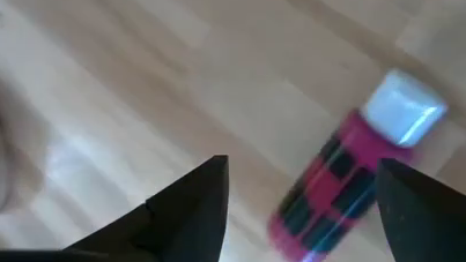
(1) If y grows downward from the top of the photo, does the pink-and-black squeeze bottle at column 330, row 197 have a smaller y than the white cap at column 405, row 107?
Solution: No.
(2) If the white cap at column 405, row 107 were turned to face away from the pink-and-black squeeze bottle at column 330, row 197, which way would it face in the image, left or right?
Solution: Right.
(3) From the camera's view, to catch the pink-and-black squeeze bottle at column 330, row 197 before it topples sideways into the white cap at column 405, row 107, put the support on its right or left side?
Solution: Right.
